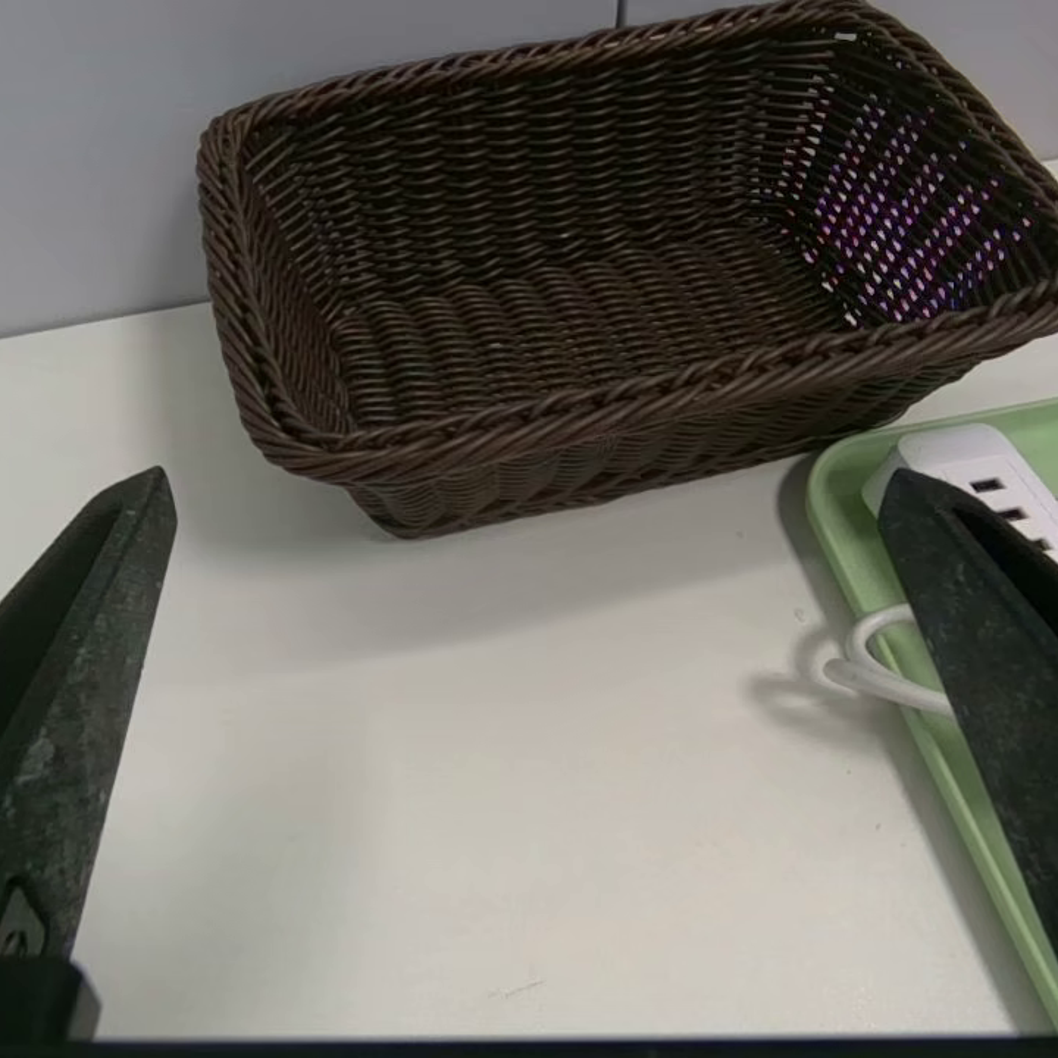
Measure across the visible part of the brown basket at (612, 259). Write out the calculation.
Actual span ≈ 29.7 cm
Edge pixels: (220, 338), (1050, 177)
Span in the image = √((1050 − 220)² + (338 − 177)²) = 845 px
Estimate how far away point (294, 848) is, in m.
0.320
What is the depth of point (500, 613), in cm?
36.5
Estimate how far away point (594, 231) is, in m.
0.452
